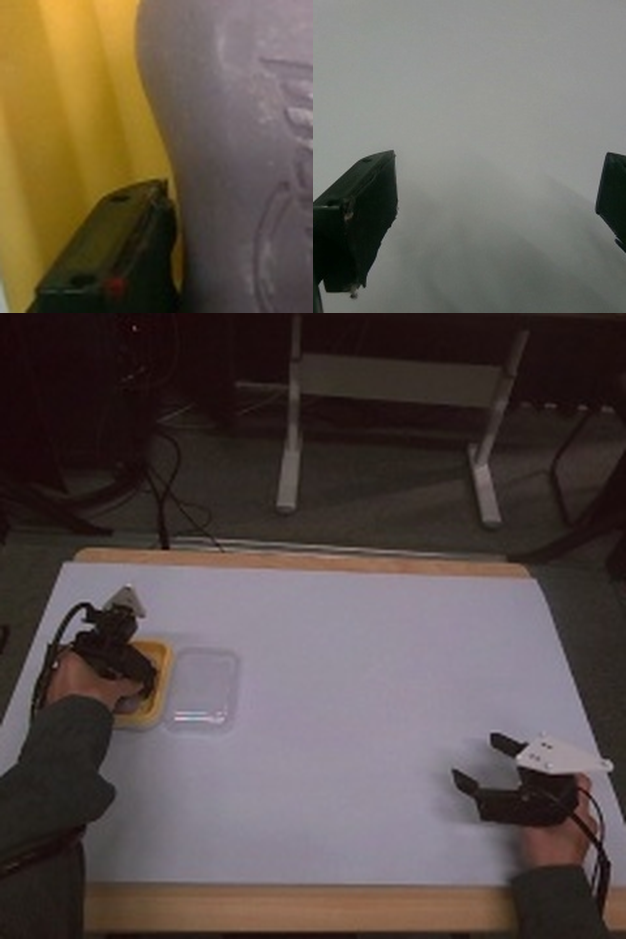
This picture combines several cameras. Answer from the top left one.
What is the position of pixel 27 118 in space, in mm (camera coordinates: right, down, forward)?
(-18, -5, 93)

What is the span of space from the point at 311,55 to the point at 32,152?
4.3cm

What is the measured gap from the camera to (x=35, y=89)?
9.7 cm

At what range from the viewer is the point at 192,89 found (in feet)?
0.24

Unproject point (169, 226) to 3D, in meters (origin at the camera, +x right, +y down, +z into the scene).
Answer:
(0.002, 0.010, 0.085)

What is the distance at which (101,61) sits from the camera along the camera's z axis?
0.11 metres

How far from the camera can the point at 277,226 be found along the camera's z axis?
0.07 meters

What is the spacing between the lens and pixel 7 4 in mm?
94

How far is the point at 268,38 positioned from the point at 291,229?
2.2 cm

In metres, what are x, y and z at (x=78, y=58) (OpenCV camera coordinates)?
(-0.012, -0.016, 0.105)

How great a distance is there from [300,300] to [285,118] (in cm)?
2.2

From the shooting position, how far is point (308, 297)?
0.07m

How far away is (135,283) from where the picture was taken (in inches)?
2.83

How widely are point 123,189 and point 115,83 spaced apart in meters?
0.02

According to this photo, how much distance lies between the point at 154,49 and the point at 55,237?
0.101 ft

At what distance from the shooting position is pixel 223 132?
0.07 meters

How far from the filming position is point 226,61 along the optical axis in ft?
0.23
